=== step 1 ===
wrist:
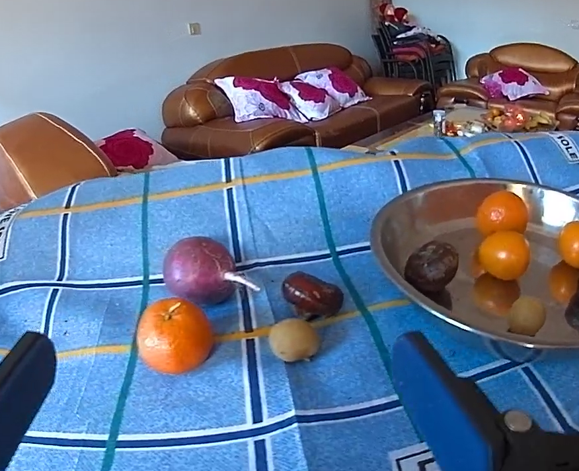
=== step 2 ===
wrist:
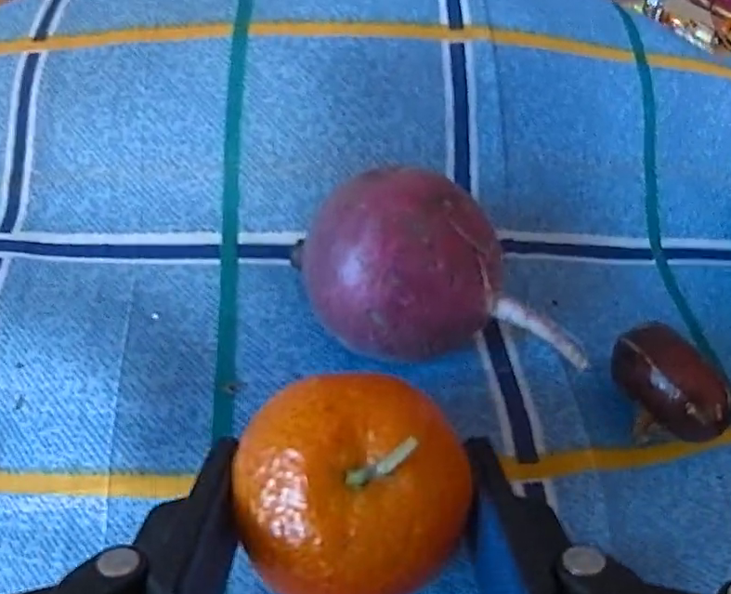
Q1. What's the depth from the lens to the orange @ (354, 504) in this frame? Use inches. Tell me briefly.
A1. It's 3.4 inches away.

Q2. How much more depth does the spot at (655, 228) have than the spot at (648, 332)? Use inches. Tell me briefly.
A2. 2.5 inches farther.

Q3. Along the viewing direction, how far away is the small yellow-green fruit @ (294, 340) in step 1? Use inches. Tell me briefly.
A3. Estimated at 9.0 inches.

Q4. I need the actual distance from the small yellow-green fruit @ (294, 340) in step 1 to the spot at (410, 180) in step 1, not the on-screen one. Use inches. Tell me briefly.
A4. Somewhere around 7.9 inches.

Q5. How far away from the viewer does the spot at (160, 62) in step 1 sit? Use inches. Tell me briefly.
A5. That's 97.0 inches.

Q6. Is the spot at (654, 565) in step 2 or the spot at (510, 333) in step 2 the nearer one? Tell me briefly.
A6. The spot at (654, 565) in step 2 is nearer.

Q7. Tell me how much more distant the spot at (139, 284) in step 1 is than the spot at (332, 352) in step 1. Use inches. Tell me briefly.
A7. Around 3.1 inches deeper.

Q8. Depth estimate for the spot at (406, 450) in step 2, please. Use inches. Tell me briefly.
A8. Close to 3.6 inches.

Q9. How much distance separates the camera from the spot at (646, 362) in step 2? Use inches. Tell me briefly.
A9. I'd say 5.2 inches.

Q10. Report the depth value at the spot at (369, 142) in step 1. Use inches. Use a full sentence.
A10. The camera is 70.7 inches from the spot at (369, 142) in step 1.

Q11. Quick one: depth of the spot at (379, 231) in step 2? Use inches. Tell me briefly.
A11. Approximately 5.1 inches.

